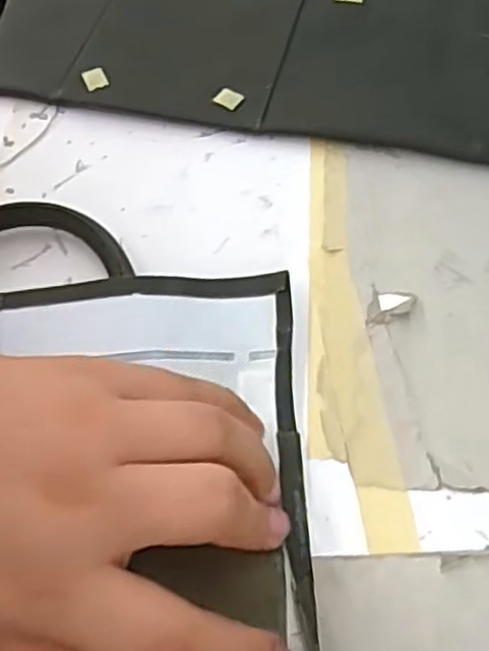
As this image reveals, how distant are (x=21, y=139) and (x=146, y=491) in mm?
213

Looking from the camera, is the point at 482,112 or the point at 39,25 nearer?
the point at 482,112

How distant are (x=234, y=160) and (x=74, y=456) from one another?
0.169 metres

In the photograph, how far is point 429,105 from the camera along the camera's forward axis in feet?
1.066

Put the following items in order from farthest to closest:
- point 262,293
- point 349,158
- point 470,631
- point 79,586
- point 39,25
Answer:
point 39,25, point 349,158, point 262,293, point 470,631, point 79,586

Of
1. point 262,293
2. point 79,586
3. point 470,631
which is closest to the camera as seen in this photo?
point 79,586

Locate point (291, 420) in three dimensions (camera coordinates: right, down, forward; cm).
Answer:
(1.8, 3.3, 27.3)

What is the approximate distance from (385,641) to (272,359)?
0.099m

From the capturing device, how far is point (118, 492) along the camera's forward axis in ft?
0.709

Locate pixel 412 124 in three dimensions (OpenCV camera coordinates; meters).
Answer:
(0.080, -0.096, 0.320)

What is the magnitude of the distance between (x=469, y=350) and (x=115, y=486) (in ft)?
0.477

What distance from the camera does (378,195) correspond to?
0.316 metres

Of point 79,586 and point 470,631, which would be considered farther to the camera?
point 470,631

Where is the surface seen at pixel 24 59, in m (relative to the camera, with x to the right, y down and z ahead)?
(-0.118, -0.142, 0.365)

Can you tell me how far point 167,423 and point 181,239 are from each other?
11.3cm

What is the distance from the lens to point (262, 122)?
0.334 metres

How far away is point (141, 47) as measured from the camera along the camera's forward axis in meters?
0.362

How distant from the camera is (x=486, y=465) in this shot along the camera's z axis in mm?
263

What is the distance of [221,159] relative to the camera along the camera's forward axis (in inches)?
13.21

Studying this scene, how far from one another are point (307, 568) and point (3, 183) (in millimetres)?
220

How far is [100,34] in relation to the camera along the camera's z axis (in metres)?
0.366

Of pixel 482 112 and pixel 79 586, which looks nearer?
pixel 79 586

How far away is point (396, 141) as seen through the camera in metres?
0.322
